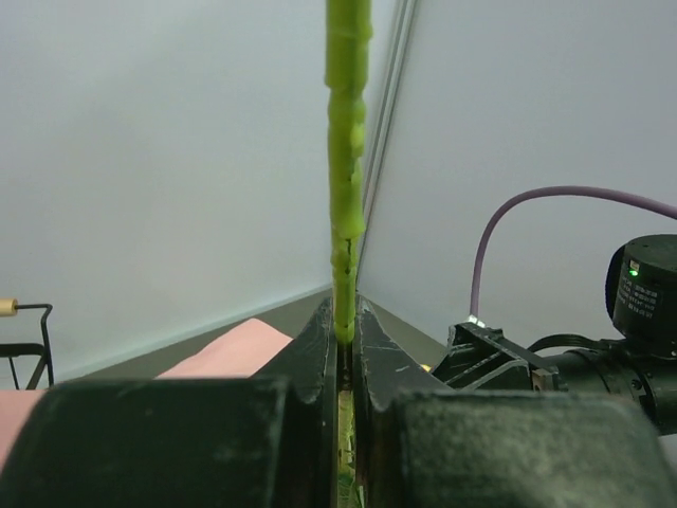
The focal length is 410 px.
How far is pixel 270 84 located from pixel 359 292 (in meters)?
0.562

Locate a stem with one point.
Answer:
[345, 159]

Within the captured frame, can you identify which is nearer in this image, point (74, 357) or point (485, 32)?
point (74, 357)

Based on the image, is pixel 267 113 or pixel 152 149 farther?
pixel 267 113

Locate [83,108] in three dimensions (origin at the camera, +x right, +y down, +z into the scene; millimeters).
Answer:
(-324, -182, 508)

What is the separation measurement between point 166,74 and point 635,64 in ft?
2.199

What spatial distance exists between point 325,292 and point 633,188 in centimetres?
62.8

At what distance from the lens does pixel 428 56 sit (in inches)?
32.15

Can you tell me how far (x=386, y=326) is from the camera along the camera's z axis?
0.883m

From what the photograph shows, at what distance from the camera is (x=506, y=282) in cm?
79.3

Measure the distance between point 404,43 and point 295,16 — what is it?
0.881ft

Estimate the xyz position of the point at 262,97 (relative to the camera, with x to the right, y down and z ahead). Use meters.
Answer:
(-0.135, -0.262, 0.688)

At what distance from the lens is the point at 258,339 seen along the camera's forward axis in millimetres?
752

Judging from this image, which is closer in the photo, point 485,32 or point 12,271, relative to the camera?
point 12,271

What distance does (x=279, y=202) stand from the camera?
0.804m

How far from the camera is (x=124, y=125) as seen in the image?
21.63 inches

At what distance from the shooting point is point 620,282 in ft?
0.809

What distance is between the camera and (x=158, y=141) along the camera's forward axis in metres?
0.591
